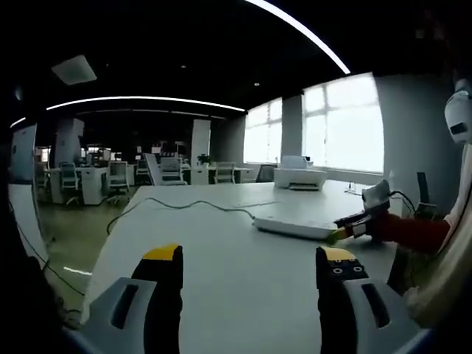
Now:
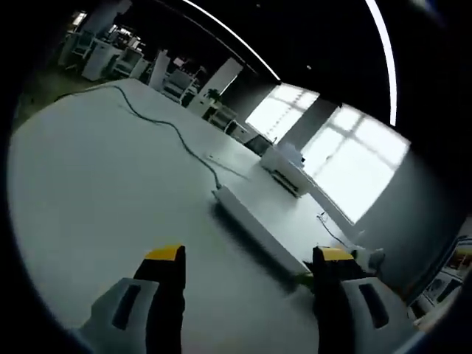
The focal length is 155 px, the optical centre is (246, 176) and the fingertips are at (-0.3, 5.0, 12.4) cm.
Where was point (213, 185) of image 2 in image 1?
[250, 220]
